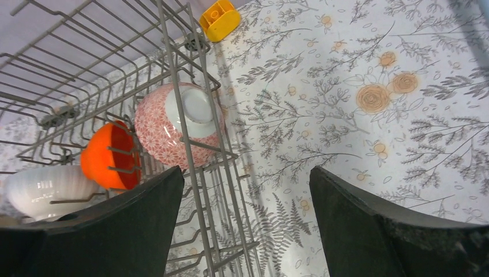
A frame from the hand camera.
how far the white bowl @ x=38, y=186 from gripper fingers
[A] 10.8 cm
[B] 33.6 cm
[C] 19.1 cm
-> [B]
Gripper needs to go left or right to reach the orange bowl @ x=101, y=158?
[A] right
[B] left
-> [B]
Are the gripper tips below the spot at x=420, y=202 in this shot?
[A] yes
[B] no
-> [B]
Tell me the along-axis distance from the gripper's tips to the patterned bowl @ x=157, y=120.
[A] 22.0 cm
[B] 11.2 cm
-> [B]
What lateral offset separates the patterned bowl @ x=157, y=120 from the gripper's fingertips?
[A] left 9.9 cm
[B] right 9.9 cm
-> [A]
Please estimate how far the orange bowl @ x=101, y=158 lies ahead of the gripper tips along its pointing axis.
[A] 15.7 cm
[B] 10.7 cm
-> [B]
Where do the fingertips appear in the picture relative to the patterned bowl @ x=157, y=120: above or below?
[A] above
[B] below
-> [B]
